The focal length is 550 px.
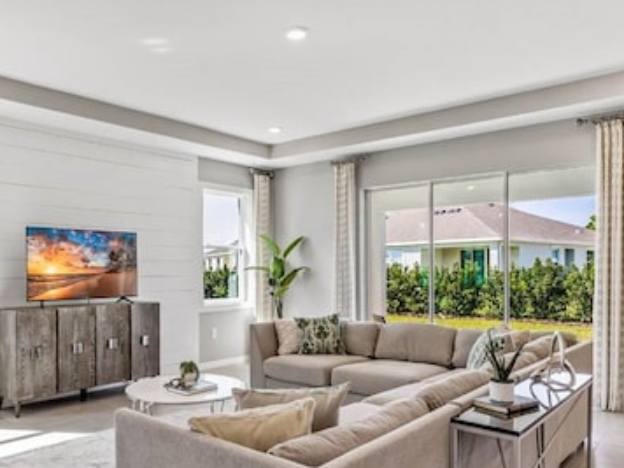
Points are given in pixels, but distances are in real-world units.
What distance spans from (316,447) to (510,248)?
484 centimetres

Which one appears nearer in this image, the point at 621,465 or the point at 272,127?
the point at 621,465

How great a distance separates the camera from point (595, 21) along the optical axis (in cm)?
383

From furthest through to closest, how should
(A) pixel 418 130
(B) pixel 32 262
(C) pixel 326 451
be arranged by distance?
(A) pixel 418 130, (B) pixel 32 262, (C) pixel 326 451

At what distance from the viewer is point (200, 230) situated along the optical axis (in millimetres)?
6916

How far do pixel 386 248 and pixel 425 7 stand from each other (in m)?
3.93

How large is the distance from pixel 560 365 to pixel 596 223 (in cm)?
273

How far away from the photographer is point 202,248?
6.94m

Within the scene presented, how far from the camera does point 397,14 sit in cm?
359

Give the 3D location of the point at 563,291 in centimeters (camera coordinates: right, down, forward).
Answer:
(255, 61, 584)

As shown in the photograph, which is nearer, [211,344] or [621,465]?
[621,465]

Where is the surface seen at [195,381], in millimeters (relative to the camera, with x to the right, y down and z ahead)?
(-863, 1085, 3910)

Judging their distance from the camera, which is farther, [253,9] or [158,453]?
[253,9]

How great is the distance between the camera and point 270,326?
5.46 m

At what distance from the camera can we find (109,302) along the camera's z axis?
18.7 ft

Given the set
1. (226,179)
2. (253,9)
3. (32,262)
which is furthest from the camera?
(226,179)

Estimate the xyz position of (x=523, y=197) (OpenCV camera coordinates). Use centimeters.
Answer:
(220, -38, 603)

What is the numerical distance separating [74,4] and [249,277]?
4.88 m

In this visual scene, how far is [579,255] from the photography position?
18.8ft

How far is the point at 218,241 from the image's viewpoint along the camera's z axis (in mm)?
7387

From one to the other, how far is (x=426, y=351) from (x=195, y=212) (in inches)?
133

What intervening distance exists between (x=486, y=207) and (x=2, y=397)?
5320 mm

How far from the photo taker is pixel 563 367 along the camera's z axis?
10.2ft
